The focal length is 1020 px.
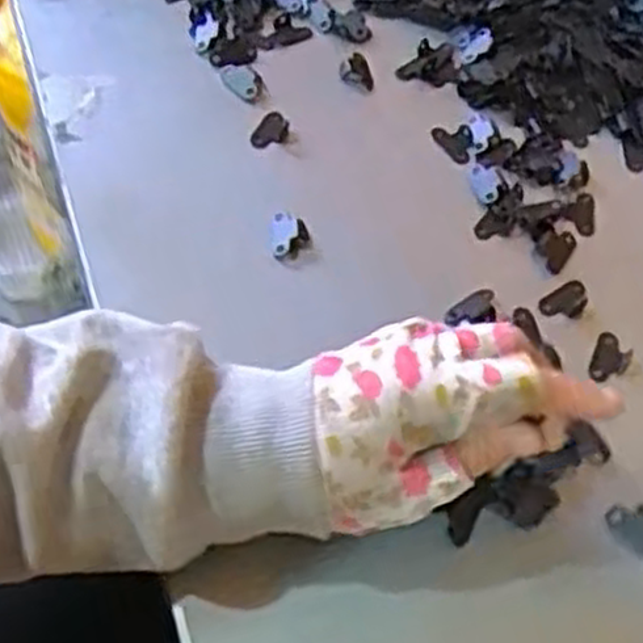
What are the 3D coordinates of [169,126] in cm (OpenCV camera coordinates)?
(-8.3, -10.7, 55.4)

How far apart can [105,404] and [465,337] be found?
137 millimetres

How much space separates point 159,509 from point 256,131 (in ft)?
0.83

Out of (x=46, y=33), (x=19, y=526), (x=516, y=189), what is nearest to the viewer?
(x=19, y=526)

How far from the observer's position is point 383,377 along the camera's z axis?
0.38 meters

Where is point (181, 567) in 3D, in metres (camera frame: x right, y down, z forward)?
(-0.054, 0.095, 0.408)

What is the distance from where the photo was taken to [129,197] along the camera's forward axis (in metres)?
0.53

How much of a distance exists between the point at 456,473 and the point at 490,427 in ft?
0.07

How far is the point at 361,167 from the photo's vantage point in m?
0.55

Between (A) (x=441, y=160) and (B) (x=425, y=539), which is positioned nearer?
(B) (x=425, y=539)

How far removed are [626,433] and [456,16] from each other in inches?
11.40

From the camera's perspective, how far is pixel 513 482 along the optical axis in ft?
1.45

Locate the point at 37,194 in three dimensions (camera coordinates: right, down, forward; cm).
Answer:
(-41.3, -18.4, 147.8)

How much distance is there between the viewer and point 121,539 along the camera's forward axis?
391mm

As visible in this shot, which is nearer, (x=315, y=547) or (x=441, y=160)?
(x=315, y=547)

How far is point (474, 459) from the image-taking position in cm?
39.4

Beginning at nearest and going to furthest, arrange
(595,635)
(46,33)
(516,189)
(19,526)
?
(19,526), (595,635), (516,189), (46,33)

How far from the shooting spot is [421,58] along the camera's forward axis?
1.969 feet

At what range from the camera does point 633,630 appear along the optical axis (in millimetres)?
413

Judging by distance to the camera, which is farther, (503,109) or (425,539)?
(503,109)

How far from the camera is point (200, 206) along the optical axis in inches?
21.14

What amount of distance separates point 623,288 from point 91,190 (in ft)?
0.91

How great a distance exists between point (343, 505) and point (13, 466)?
0.12 m
